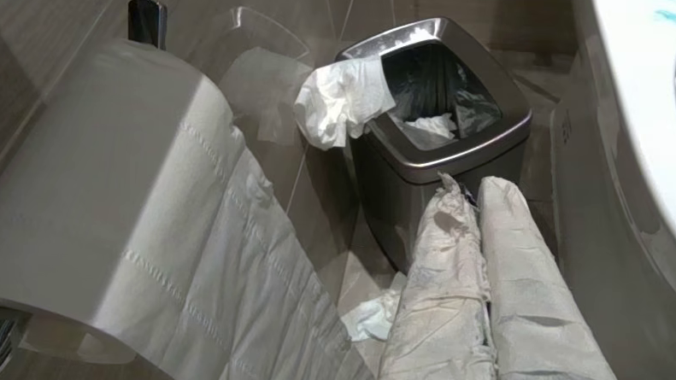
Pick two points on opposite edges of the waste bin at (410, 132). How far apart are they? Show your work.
True size ≈ 22.1 cm
Edge pixels: (356, 176), (496, 63)
Size in pixels = sqrt((496 - 356)^2 + (176 - 63)^2) = 180 px
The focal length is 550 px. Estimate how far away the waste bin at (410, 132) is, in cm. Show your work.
Depth = focal length * true size / size in pixels = 550 * 22.1 / 180 = 67.5 cm
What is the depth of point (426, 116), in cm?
80.0
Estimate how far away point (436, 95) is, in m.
0.760
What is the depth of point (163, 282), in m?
0.192
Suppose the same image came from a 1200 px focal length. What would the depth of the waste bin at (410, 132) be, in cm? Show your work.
Depth = focal length * true size / size in pixels = 1200 * 22.1 / 180 = 147.3 cm
